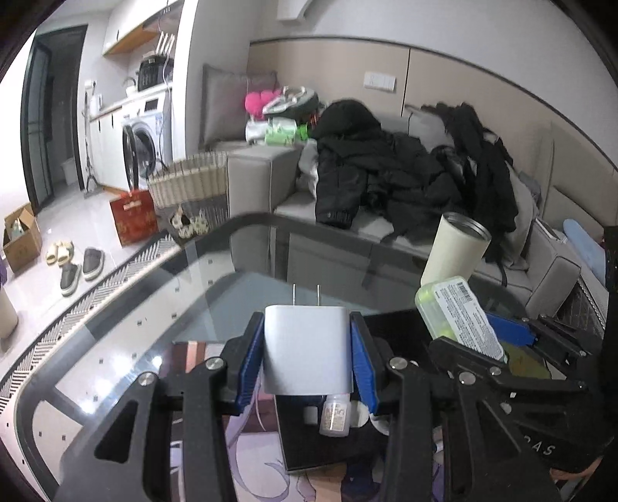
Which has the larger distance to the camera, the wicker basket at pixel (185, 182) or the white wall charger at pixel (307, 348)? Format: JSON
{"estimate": "wicker basket"}

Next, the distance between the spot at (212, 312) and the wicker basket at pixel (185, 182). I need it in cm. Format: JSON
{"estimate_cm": 81}

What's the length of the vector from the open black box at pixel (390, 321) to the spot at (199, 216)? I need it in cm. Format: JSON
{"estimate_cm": 100}

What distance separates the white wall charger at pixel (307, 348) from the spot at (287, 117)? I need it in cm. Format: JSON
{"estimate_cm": 118}

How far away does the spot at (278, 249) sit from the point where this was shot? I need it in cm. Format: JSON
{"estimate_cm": 45}

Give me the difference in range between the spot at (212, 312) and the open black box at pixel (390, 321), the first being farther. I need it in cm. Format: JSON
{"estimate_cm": 7}

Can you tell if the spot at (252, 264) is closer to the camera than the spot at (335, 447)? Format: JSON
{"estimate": false}

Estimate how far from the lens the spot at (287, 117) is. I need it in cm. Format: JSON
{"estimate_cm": 102}

